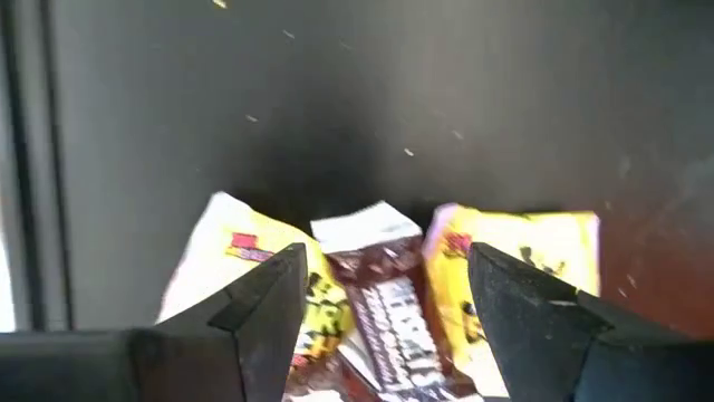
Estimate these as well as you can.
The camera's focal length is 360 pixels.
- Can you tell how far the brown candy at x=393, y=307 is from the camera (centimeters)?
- It's roughly 11.9 centimeters from the lens.
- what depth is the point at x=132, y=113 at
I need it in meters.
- 0.119 meters or so.
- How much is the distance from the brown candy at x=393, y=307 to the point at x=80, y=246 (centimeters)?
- I'd say 11.2 centimeters.
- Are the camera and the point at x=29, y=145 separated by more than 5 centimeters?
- Yes
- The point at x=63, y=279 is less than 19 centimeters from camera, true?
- Yes
